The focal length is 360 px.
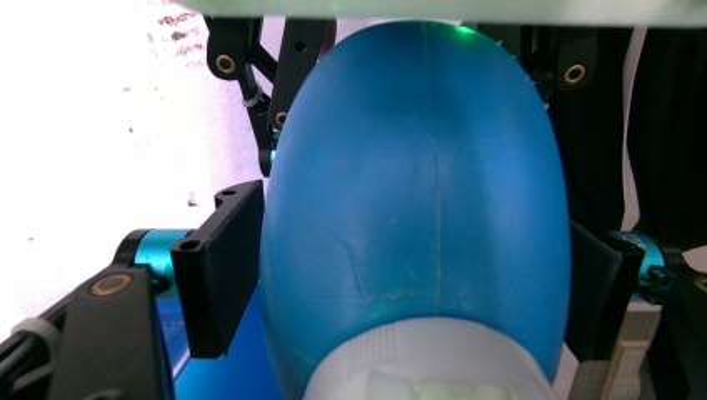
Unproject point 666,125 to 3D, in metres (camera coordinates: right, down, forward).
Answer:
(0.276, -0.066, 0.317)

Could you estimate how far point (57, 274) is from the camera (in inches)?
13.30

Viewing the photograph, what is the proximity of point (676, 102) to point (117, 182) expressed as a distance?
1.581ft

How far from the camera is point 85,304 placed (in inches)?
2.32

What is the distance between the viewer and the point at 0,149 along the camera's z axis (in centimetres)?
29.6

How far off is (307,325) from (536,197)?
0.146ft

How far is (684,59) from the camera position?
0.952ft

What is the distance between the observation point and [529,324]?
2.39 inches

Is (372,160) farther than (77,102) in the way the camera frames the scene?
No

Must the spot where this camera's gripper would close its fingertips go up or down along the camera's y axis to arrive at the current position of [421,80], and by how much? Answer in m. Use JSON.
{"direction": "up", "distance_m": 0.029}

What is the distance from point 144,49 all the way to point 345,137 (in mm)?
279

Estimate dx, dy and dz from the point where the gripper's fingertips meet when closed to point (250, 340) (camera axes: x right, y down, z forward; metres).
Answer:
(-0.086, 0.097, 0.154)

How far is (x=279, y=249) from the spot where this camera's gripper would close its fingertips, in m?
0.053

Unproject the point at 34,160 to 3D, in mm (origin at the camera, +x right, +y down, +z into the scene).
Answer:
(-267, -33, 300)

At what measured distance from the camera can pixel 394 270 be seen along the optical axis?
59 mm

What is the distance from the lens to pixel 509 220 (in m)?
0.060

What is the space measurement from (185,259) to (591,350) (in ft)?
0.291

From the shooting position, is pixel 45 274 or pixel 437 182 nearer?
pixel 437 182

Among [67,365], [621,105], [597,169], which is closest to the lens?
[67,365]

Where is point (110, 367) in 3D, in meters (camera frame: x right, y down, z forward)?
(-0.032, 0.022, 0.047)

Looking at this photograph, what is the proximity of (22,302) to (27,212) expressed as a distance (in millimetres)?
100

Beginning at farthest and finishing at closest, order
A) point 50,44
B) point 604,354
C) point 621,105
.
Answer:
point 621,105, point 50,44, point 604,354

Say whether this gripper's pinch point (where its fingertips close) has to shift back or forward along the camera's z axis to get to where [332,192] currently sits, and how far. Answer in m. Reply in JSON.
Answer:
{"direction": "back", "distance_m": 0.051}

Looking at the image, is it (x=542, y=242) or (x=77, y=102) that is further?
(x=77, y=102)

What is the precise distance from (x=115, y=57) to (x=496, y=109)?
0.308 meters

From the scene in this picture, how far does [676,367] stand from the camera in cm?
6.5

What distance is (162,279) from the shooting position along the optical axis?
0.250 feet
